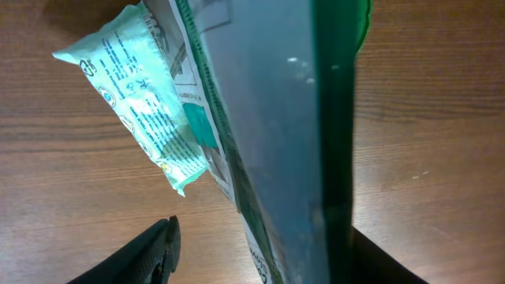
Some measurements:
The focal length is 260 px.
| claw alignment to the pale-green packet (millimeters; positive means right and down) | -66, -56 |
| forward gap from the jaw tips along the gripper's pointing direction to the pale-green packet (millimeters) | 61 |
